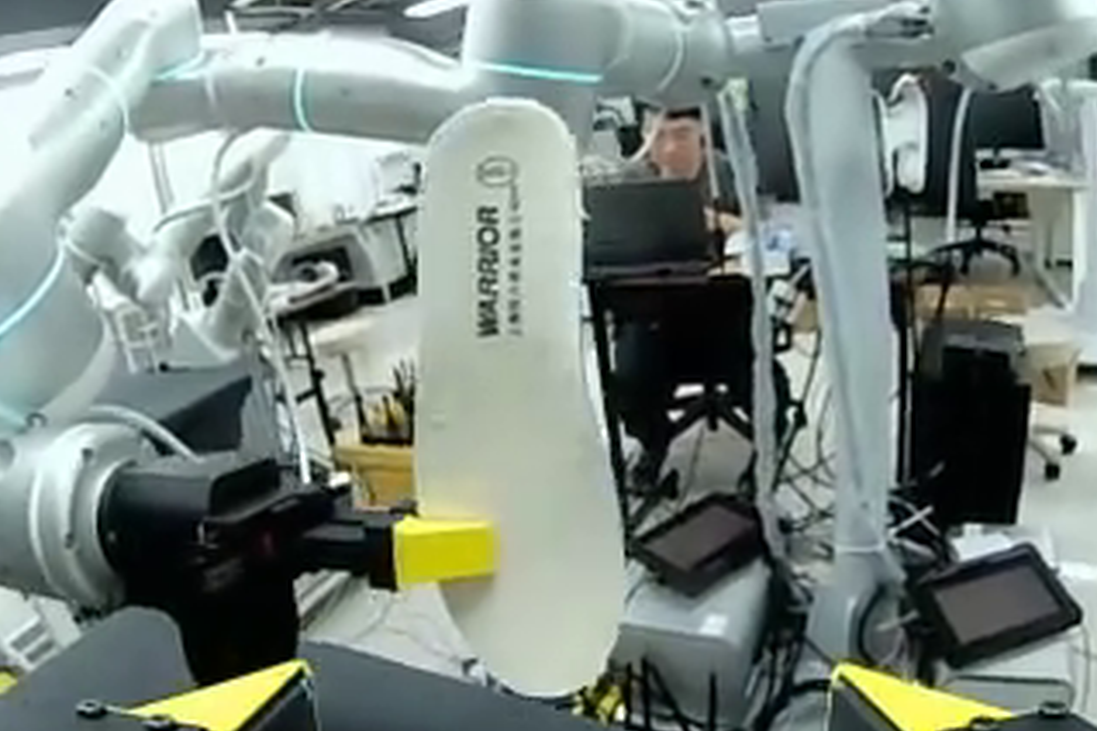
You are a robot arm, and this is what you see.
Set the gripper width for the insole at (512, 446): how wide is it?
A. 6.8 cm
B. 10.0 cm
A. 6.8 cm
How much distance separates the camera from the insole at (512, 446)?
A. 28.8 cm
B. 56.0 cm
A. 28.8 cm
